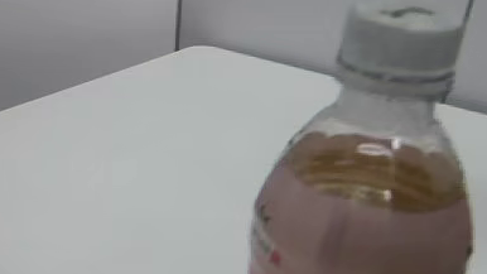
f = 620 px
<question>gripper aperture needed for the white cap? Answer in millimetres. Digits only.</question>
<answer>27</answer>
<question>Not the pixel distance, the real one: how far is the white cap located at (399, 48) from the bottle located at (362, 222)? Answer in millimetres. Digits only.</question>
<answer>42</answer>
